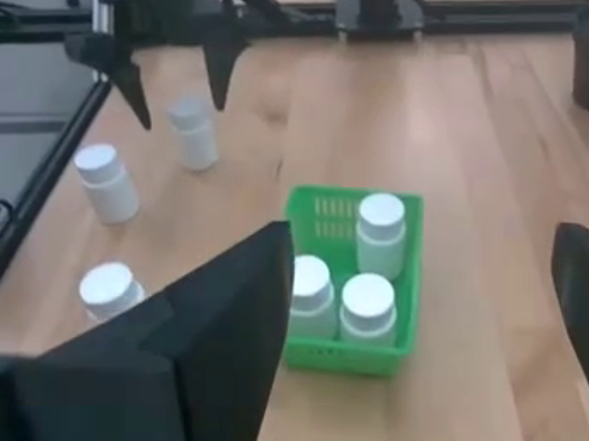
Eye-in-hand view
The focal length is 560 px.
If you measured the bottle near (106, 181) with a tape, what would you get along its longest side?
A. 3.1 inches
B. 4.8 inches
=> A
